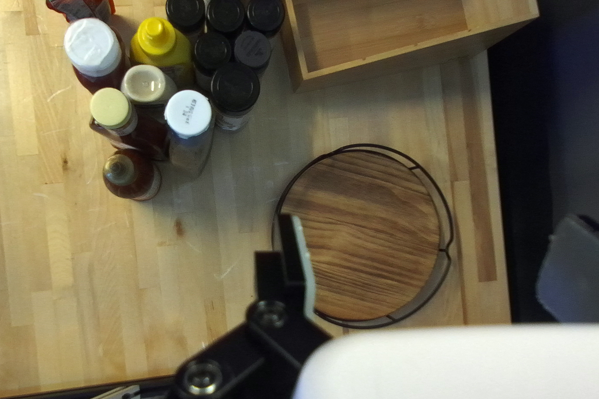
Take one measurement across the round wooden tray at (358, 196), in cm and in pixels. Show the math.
Actual size ≈ 25.0 cm
Edges: (339, 150), (404, 317)
Apparent size = √((404 − 339)² + (317 − 150)²) = 179 px
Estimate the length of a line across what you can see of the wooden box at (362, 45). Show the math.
Actual size ≈ 27.7 cm
Edges: (284, 45), (490, 45)
Apparent size = 490 − 284 = 206 px
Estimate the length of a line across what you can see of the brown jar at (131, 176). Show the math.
Actual size ≈ 5.0 cm
Edges: (123, 197), (141, 155)
Apparent size = √((141 − 123)² + (197 − 155)²) = 46 px
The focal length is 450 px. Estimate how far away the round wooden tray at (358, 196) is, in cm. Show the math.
Distance from the camera = focal length × actual size ÷ apparent size = 450 × 25.0 ÷ 179 = 62.8 cm
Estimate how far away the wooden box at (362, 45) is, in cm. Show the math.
Distance from the camera = focal length × actual size ÷ apparent size = 450 × 27.7 ÷ 206 = 60.5 cm
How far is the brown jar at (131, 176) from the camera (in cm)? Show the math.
Distance from the camera = focal length × actual size ÷ apparent size = 450 × 5.0 ÷ 46 = 48.9 cm
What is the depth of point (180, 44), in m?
0.50
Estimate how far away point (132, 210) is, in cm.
60.9
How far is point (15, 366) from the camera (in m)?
0.60
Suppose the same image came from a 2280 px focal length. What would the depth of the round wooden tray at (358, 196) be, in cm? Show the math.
Distance from the camera = focal length × actual size ÷ apparent size = 2280 × 25.0 ÷ 179 = 318.4 cm
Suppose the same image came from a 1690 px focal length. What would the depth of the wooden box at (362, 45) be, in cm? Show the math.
Distance from the camera = focal length × actual size ÷ apparent size = 1690 × 27.7 ÷ 206 = 227.2 cm
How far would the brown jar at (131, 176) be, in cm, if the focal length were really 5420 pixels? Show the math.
Distance from the camera = focal length × actual size ÷ apparent size = 5420 × 5.0 ÷ 46 = 589.1 cm
